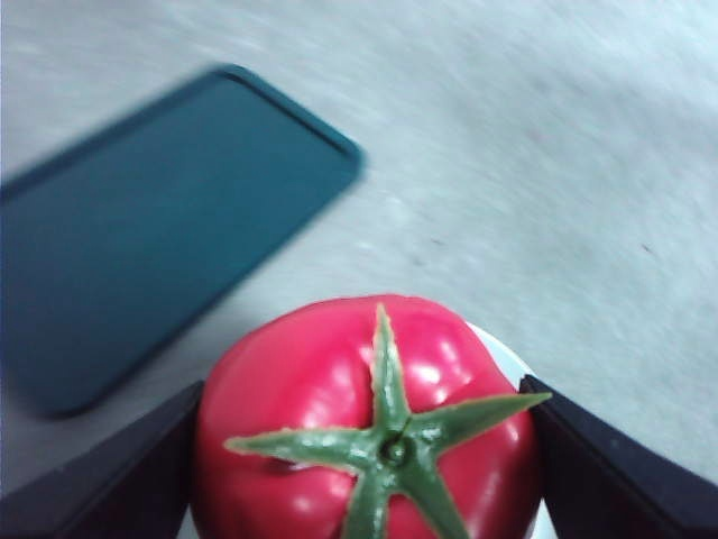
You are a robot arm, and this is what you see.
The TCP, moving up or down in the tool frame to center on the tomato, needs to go 12 mm up.
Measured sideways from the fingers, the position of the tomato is 16 mm left.
